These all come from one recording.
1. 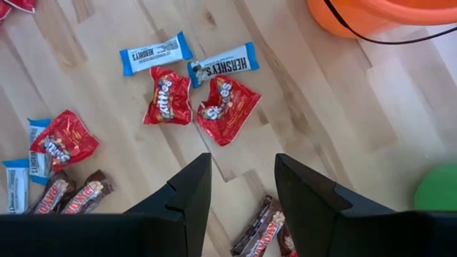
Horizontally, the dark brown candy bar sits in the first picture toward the left.
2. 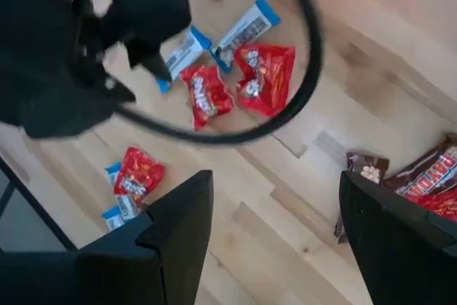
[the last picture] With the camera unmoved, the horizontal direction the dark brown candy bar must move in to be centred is left.
